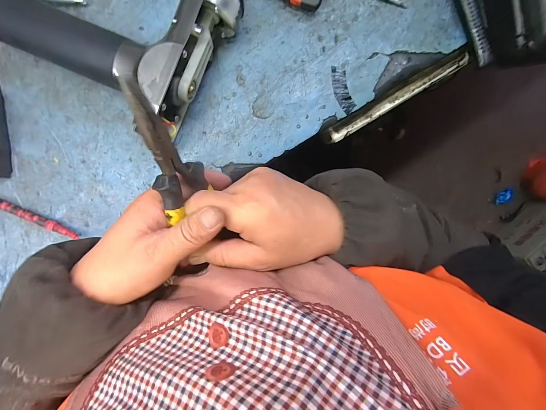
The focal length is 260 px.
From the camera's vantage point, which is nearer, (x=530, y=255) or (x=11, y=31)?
(x=11, y=31)

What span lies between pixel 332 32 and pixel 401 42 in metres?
0.084

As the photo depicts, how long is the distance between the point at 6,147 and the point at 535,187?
169.8 cm

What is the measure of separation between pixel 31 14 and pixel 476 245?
0.490m

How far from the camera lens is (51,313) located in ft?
0.594

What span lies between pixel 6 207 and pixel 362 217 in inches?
14.61

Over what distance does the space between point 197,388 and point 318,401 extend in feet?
0.214

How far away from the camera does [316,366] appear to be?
0.144 m

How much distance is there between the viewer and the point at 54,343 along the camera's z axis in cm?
18.3

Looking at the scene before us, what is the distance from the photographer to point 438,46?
1.042 ft

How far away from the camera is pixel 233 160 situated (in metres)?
0.310

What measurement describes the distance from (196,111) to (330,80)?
161 millimetres

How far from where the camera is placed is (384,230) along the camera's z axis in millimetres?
231

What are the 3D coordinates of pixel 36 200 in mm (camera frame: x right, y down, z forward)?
(-266, -6, 296)

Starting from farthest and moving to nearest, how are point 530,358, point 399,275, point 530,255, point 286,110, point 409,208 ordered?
point 530,255
point 286,110
point 409,208
point 399,275
point 530,358

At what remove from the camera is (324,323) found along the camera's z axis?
18.4cm

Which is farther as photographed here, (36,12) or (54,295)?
(36,12)

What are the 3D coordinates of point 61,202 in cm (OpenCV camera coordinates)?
(-24.0, -0.2, 29.9)

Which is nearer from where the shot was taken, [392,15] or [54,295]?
[54,295]

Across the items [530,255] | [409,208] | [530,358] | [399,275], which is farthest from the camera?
[530,255]

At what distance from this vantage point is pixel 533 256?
100.9 centimetres

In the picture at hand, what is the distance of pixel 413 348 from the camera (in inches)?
6.25

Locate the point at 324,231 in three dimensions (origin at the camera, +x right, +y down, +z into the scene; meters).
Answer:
(0.045, 0.023, 0.231)
